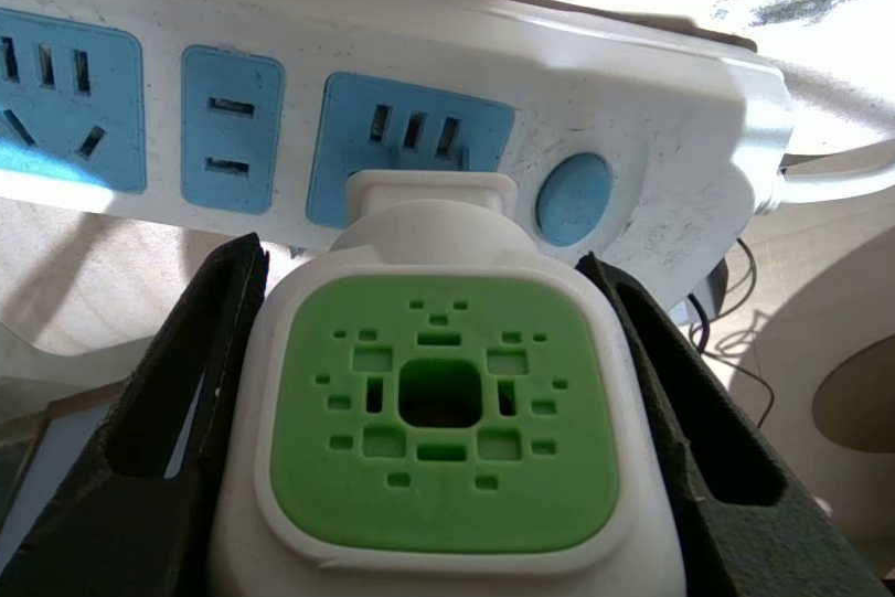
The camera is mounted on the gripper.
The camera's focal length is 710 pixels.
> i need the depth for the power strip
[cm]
Approximately 13.2 cm.
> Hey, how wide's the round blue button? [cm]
1.5 cm wide.
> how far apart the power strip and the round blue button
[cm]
Close to 6.3 cm.
